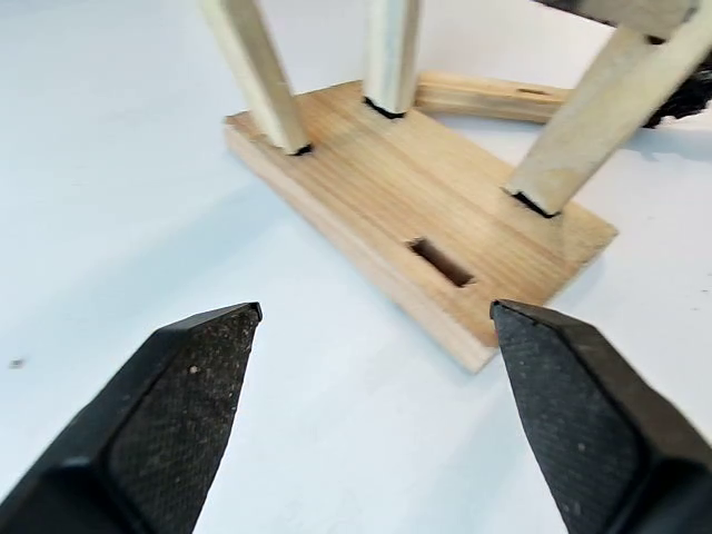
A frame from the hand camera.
Q1. Guess how far the spot at x=377, y=88 is from the lens.
A1. Roughly 9.9 in.

Q2. What's the camera depth reading for the spot at x=377, y=458?
A2. Around 5.8 in.

Q3. Tell me how far into the scene the spot at x=375, y=33 sits, measured from the camera.
A3. The camera is 8.8 in from the spot at x=375, y=33.

Q4. Which is closer to where the photo was taken from, the spot at x=405, y=248 or the spot at x=359, y=180?
A4. The spot at x=405, y=248, I think.

Q5. Could you check if the spot at x=348, y=136 is closer to the camera than 5.4 in? Write 1 for yes and 0 for no.
A5. 0

Q6. Not the pixel distance, the real one: how far is the spot at x=405, y=248 from the spot at x=348, y=136?
A6. Somewhere around 4.3 in.

